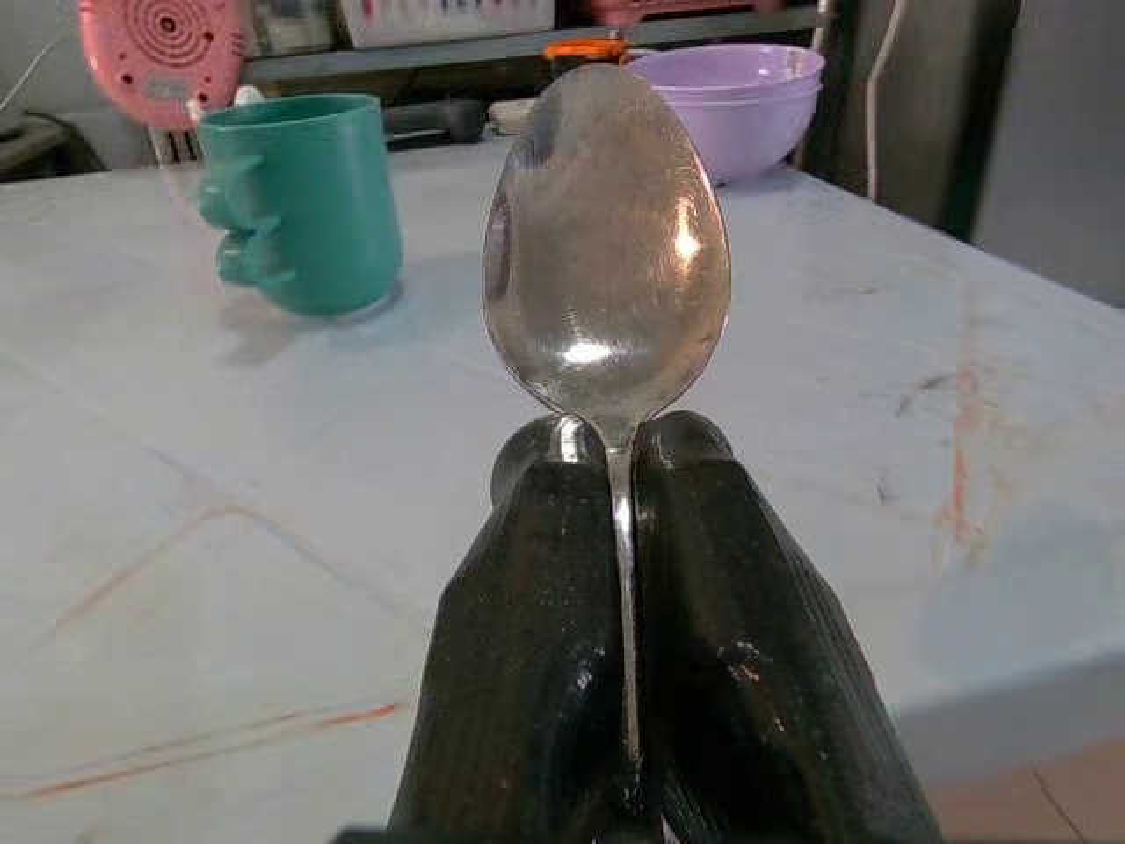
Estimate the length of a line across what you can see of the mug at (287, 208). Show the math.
Actual size ≈ 8.4 cm
Opposite edges: (208, 221), (391, 193)
Size in pixels = √((391 − 208)² + (221 − 193)²) = 185 px
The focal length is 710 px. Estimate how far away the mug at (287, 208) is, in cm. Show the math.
Depth = focal length × actual size / size in pixels = 710 × 8.4 / 185 = 32.2 cm
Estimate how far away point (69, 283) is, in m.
0.434
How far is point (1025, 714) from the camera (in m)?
0.166
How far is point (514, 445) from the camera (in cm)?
9.6
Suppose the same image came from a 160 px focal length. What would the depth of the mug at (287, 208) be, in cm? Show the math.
Depth = focal length × actual size / size in pixels = 160 × 8.4 / 185 = 7.3 cm
